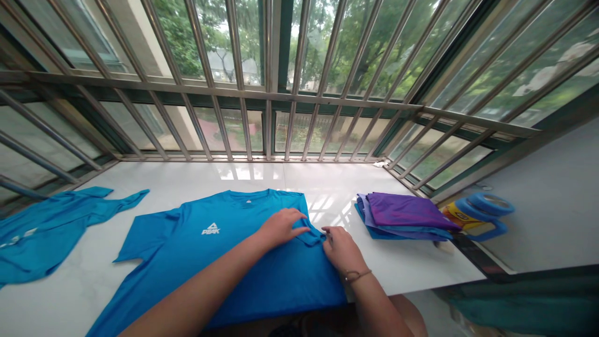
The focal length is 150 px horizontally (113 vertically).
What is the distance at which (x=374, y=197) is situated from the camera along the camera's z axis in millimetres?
522

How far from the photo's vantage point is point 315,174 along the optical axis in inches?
38.40

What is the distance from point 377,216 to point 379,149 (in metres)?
0.671

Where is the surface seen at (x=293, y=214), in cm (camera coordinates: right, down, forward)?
(-0.5, 19.6, 42.6)

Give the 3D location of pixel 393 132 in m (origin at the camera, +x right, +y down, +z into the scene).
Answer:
(0.577, -0.244, 0.857)

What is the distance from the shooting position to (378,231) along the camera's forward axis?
0.480 m

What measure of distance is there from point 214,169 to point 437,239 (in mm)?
971

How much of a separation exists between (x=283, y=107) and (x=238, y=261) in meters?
0.727

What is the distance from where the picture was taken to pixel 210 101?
0.605 meters

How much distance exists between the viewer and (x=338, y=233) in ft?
1.360

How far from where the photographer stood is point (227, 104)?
0.627 metres

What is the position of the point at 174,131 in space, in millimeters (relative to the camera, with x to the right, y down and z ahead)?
(-520, -182, 624)

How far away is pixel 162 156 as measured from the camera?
2.343ft

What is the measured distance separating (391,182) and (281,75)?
34.58 inches

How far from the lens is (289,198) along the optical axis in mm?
606

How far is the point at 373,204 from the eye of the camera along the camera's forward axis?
49.3cm
